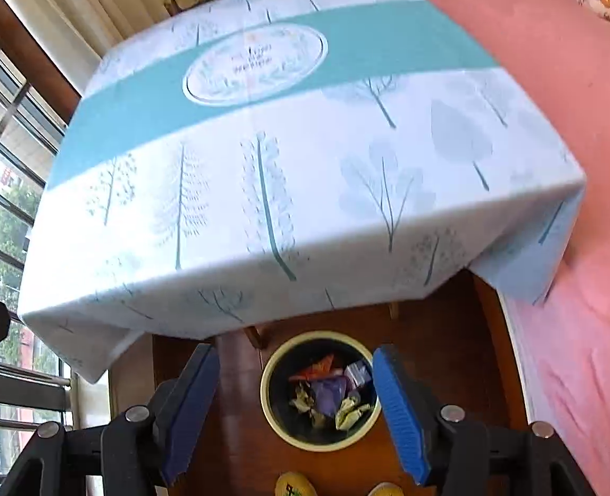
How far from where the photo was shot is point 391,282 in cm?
32.9

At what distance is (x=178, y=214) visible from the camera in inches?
11.27

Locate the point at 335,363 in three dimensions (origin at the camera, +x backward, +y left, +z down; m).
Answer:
(-0.696, -0.071, 0.261)

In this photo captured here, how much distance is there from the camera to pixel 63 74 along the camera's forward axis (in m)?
0.56

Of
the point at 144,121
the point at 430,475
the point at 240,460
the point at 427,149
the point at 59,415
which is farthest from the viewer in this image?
the point at 240,460

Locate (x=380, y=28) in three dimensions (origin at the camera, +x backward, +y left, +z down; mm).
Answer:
(-367, -107, -307)

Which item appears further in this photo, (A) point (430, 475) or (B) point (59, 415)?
(B) point (59, 415)

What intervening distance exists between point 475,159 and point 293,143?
0.17 metres

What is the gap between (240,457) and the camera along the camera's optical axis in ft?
2.43

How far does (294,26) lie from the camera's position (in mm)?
407

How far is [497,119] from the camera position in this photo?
0.864ft

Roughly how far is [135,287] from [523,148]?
0.39 meters

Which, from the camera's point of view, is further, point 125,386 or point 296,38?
point 125,386

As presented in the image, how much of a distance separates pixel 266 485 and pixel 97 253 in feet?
2.50

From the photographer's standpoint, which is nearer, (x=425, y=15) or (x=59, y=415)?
(x=425, y=15)

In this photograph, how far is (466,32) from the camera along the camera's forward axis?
341mm

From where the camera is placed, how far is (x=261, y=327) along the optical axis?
0.89 m

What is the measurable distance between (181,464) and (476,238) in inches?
11.44

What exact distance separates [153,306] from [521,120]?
16.56 inches

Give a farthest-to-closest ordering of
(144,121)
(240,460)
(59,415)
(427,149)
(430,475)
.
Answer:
(240,460) > (59,415) > (144,121) > (427,149) > (430,475)

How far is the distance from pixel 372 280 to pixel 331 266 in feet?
0.21

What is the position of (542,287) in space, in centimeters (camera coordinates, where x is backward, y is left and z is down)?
(-33.4, -30.8, 4.8)

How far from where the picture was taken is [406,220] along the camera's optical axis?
0.24m
